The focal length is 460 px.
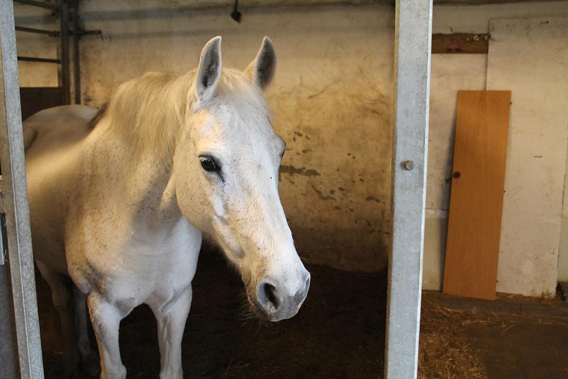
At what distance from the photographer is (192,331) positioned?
3.48 m

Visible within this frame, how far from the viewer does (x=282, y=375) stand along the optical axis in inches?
114

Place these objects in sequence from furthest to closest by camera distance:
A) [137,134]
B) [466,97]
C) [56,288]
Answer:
[466,97]
[56,288]
[137,134]

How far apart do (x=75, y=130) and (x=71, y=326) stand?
1271 mm

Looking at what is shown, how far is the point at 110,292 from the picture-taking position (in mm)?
2070

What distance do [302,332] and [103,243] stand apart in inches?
73.1

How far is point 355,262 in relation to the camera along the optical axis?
14.8 feet

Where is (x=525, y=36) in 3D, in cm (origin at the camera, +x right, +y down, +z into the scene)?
(198, -125, 377)

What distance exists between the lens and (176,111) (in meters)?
1.71

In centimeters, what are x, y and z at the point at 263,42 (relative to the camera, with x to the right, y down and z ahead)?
(-8, -57, 178)

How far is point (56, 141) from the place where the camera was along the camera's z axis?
268cm

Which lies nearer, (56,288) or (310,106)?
(56,288)

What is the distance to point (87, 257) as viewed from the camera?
81.9 inches

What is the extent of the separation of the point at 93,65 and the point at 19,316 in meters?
3.87

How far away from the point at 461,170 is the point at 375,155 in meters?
0.77

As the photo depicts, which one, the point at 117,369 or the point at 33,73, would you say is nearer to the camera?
the point at 117,369

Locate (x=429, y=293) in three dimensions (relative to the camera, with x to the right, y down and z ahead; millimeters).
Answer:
(1307, 933, 4113)

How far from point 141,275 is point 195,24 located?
3199 millimetres

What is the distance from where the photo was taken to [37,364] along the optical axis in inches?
67.4

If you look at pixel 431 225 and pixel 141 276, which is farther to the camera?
pixel 431 225

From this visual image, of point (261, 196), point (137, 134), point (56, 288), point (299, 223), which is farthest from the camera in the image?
point (299, 223)

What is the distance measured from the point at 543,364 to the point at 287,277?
2.69 meters

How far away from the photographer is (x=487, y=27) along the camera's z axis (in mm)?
3834
